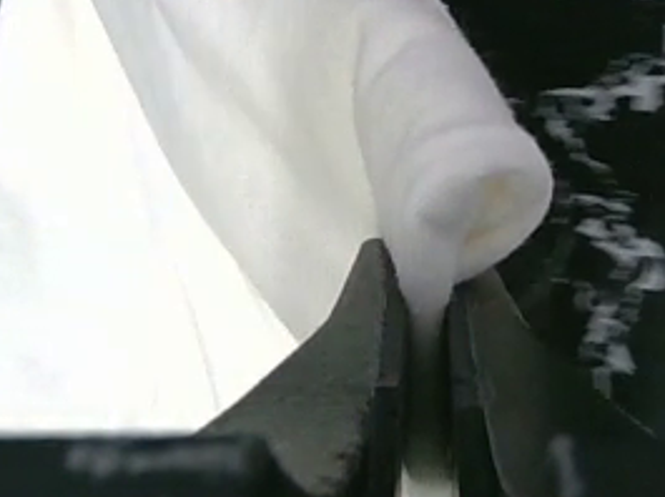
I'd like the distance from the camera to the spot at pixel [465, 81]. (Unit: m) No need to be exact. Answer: Roughly 0.14 m
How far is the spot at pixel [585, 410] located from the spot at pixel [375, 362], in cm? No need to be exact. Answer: Roughly 2 cm
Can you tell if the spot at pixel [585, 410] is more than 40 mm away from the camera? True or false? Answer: True
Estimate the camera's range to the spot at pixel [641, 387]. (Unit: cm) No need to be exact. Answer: Roughly 31 cm
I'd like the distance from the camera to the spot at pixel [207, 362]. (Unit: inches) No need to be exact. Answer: Roughly 12 in
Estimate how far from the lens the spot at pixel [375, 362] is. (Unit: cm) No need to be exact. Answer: Roughly 10 cm
